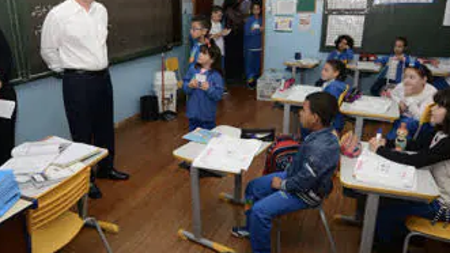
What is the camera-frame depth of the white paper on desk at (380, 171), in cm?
177.2
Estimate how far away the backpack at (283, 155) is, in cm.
227.3
